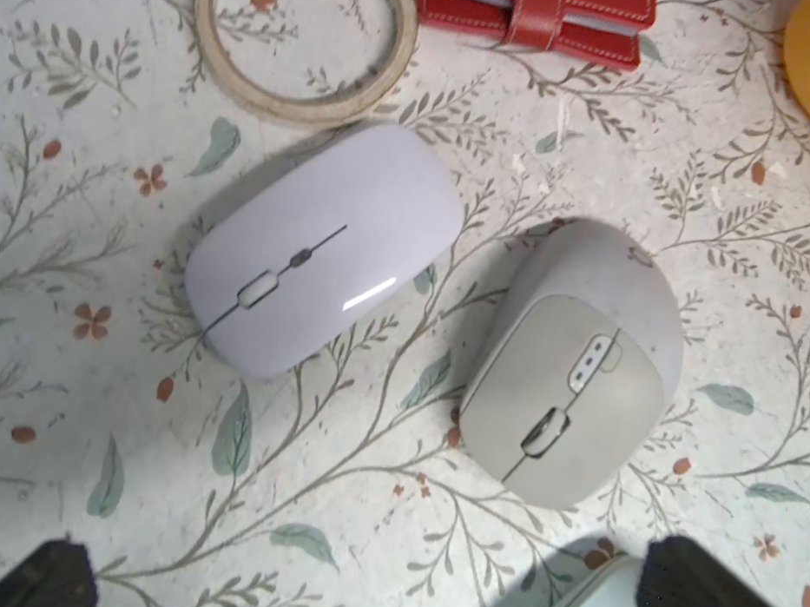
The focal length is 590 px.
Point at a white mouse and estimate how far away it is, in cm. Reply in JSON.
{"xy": [582, 361], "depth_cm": 20.1}
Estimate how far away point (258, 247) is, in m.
0.207
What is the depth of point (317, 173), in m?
0.216
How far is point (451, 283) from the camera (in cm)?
23.8
